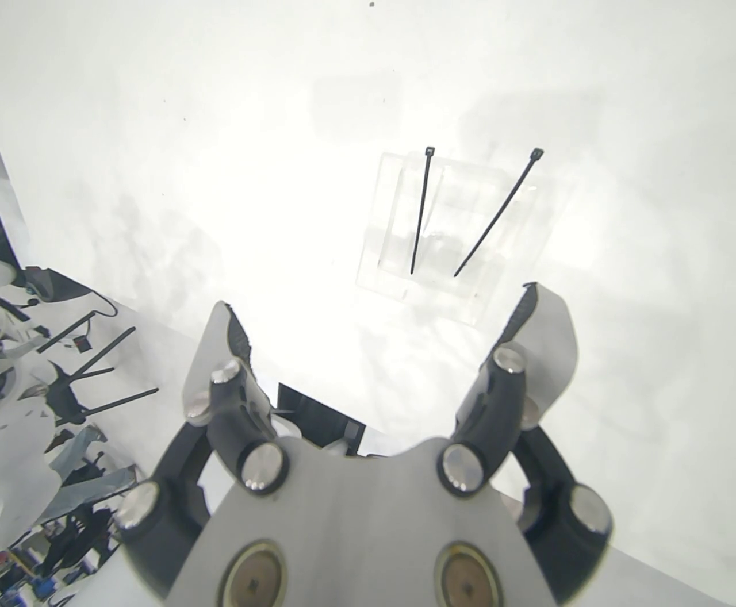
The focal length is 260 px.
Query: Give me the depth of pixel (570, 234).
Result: 0.172 meters
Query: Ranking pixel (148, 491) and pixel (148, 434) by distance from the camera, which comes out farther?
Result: Pixel (148, 434)
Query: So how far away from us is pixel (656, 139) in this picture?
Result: 0.144 meters
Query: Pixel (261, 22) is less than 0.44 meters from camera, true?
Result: Yes
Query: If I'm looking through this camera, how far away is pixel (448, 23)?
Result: 0.157 meters
